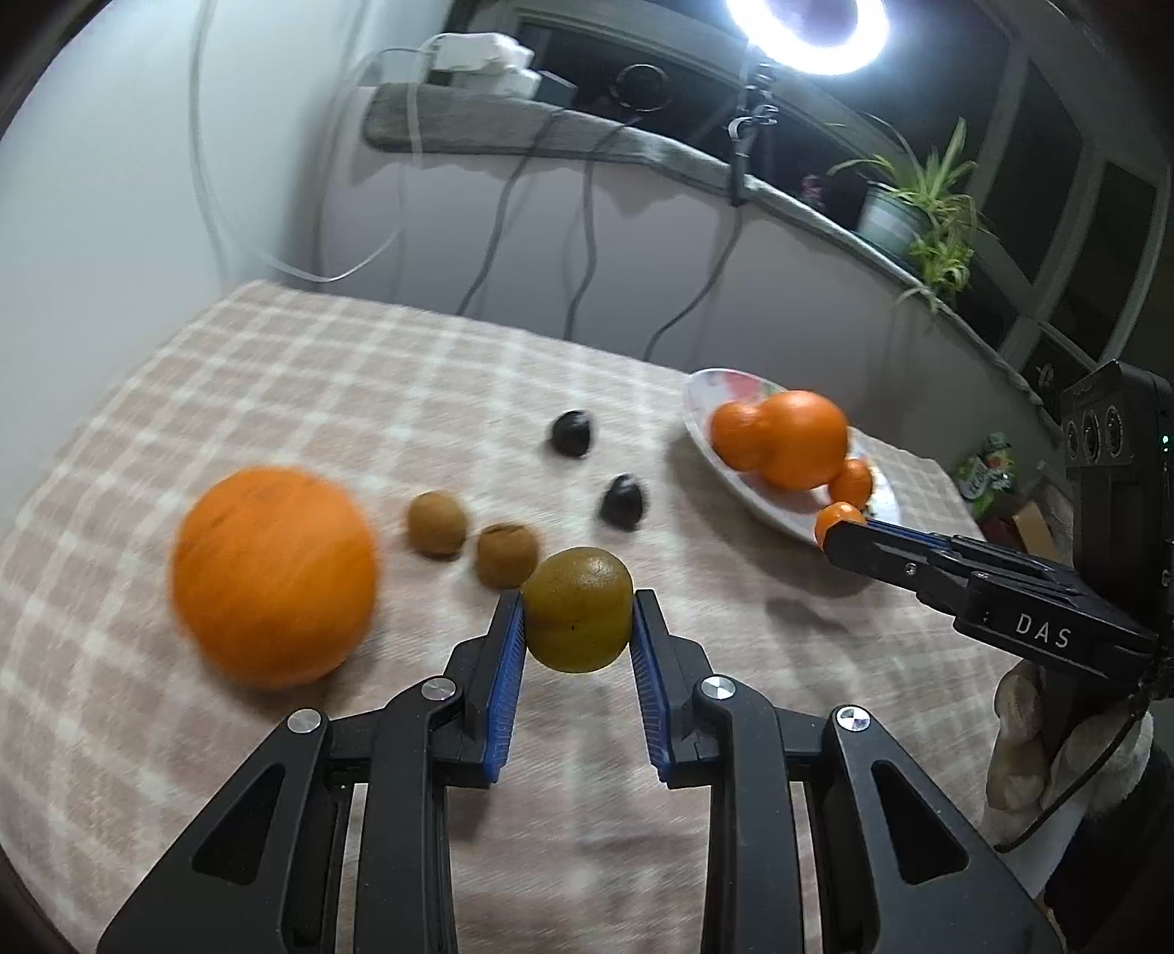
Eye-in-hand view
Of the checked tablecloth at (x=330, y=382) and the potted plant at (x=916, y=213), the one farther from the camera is the potted plant.
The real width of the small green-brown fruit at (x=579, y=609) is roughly 0.027 m.
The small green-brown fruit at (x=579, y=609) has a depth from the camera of 0.105 m.
